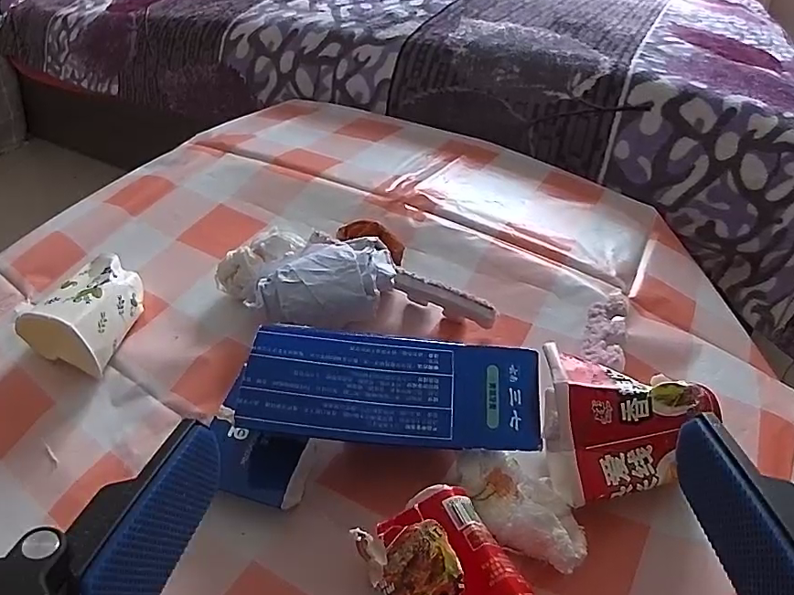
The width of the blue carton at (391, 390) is 5 cm.
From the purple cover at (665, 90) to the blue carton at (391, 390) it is 45 cm.
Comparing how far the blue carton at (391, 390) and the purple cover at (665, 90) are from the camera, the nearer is the blue carton.
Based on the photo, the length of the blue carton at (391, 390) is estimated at 15 cm.
